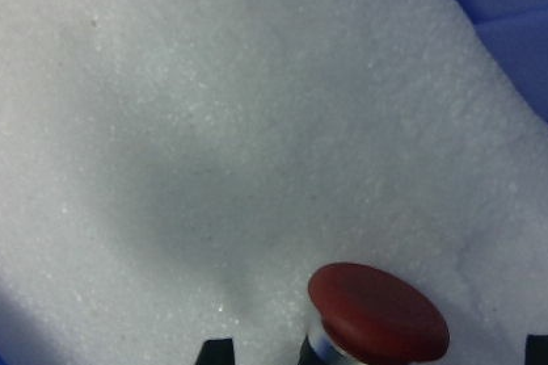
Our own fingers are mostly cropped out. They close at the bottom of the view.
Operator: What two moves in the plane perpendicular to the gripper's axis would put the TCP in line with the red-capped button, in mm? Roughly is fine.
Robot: left 1 / up 17
